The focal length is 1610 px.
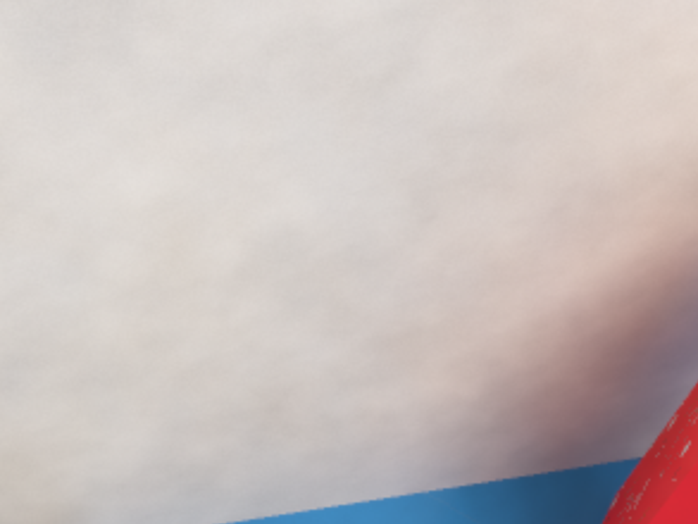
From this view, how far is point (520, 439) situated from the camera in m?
0.59

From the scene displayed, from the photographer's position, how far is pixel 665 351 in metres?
0.57

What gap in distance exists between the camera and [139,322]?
0.46 m

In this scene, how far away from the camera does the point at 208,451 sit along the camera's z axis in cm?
52.9

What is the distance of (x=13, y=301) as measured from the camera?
1.410 feet
